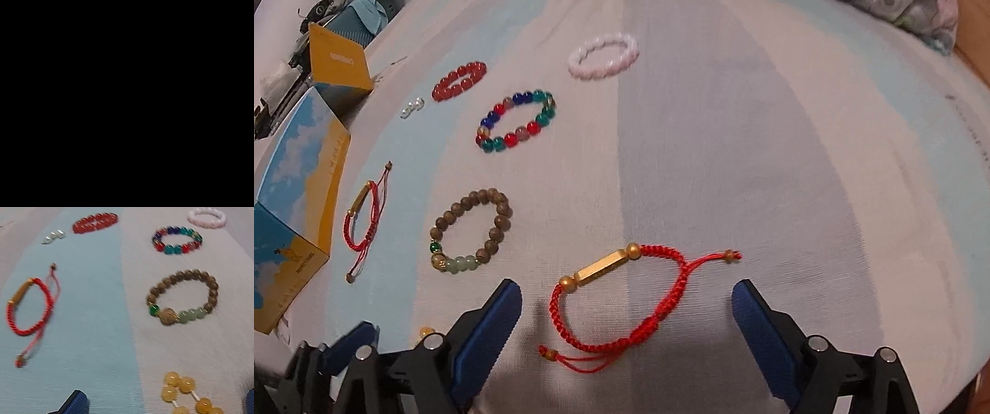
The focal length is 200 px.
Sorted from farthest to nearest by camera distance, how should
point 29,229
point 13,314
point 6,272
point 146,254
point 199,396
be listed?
point 29,229
point 6,272
point 146,254
point 13,314
point 199,396

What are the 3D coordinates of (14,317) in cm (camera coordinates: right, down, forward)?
(-11.4, 0.3, 17.5)

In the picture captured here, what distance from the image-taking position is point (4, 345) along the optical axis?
0.156 meters

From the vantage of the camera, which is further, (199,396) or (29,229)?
(29,229)

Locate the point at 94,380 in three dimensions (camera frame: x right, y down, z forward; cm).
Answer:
(-2.4, 4.6, 12.6)

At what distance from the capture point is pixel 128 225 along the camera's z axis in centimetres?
27.5

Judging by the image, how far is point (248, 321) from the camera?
0.455ft

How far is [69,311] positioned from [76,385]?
68 millimetres

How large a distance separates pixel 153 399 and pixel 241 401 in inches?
2.30

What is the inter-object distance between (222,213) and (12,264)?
13.32 inches

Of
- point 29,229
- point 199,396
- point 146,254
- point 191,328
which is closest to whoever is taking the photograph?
point 199,396

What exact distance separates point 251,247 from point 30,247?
326 millimetres

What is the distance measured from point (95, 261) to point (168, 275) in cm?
8.5

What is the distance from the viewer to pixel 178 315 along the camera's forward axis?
145 mm

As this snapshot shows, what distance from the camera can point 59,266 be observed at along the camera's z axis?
22.0 cm

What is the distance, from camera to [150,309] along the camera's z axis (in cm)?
15.4

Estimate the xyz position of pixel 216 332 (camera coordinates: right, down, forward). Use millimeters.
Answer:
(67, 16, 136)

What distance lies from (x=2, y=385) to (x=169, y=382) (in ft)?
0.442

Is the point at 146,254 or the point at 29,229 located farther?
the point at 29,229

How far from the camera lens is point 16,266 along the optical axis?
247 mm

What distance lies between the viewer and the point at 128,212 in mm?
320

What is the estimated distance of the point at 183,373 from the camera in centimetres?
12.0

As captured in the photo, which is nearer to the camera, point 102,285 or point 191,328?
point 191,328
